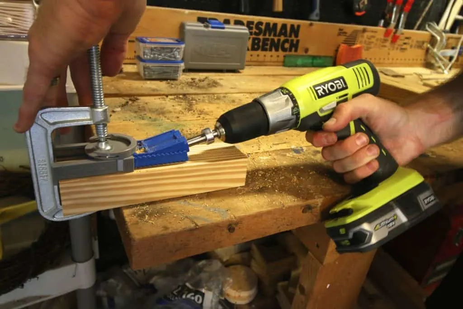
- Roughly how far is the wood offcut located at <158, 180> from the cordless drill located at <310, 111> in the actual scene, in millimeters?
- 205mm
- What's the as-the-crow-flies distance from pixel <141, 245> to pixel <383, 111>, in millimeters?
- 360mm
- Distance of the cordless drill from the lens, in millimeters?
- 574mm
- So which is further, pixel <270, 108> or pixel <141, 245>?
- pixel <270, 108>
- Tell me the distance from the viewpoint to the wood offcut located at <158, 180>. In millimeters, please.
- 518mm
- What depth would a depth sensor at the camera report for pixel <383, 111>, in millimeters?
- 615mm
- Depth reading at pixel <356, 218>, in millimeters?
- 536mm
